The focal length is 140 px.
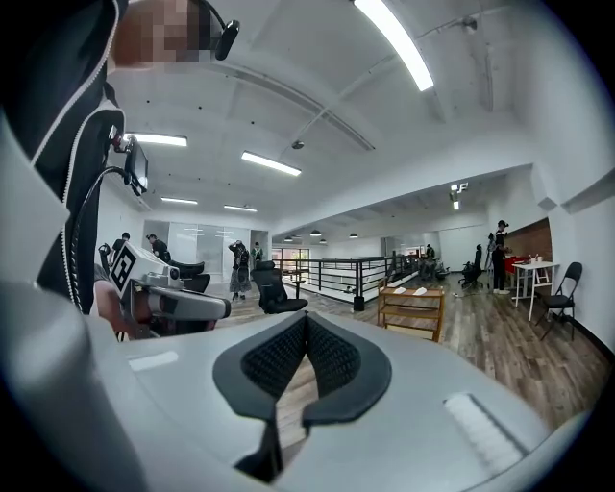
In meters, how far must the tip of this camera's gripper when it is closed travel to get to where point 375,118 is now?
3.181

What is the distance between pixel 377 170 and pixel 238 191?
490.5cm

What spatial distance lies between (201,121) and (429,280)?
26.634 ft

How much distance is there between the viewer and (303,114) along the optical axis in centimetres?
217.3

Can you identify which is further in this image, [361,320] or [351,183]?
[351,183]

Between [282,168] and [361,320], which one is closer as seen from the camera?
[361,320]

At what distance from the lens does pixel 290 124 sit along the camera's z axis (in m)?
2.393

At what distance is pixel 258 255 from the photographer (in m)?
6.119

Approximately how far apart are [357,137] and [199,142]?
353.8 centimetres

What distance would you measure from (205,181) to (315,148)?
3.921 meters

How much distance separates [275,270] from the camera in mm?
2379

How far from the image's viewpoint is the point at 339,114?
2.039 meters

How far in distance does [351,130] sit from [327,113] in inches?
22.02

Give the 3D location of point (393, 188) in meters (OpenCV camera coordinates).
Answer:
(1.588, -0.958, 2.434)

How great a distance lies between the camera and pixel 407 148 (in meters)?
2.151

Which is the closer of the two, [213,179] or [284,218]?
[213,179]

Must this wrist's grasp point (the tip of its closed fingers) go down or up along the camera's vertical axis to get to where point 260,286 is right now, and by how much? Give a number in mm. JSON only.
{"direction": "down", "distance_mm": 621}

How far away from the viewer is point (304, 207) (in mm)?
4880

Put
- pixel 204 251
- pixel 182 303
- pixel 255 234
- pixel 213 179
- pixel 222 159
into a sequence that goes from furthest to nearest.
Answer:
pixel 255 234
pixel 204 251
pixel 213 179
pixel 222 159
pixel 182 303

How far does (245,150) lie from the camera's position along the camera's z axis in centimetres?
208.9

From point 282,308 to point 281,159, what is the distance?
350.5 cm

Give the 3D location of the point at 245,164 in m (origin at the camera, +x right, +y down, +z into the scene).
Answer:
(-1.794, -2.102, 3.621)

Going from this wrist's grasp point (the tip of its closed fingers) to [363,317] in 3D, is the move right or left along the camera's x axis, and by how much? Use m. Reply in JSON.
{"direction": "right", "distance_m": 0.955}

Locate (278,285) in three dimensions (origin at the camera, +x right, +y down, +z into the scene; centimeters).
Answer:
(-48.7, 72.6, 217.8)

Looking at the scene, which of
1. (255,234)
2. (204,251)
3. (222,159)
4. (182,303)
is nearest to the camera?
(182,303)

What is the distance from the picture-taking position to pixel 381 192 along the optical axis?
2654 mm

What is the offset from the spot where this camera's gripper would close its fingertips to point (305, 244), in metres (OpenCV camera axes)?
(-0.199, 0.189, 6.859)
